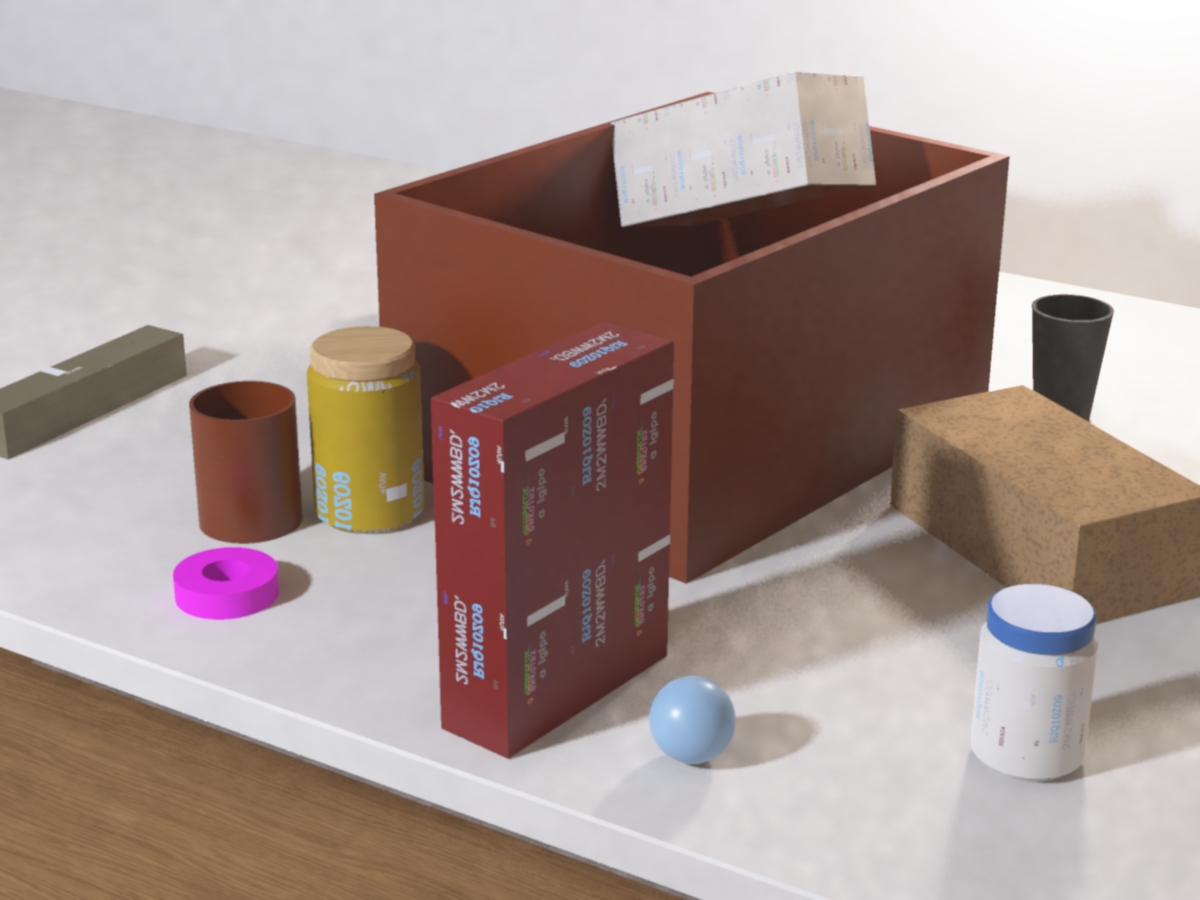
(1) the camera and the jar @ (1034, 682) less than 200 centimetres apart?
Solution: yep
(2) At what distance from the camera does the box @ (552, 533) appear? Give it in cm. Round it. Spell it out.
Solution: one hundred twenty-one centimetres
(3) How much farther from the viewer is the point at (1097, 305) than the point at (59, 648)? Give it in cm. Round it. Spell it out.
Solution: thirty-one centimetres
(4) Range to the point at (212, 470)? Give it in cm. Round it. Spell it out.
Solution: one hundred forty-seven centimetres
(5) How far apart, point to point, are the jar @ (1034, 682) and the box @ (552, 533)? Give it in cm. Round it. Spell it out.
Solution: twenty-nine centimetres
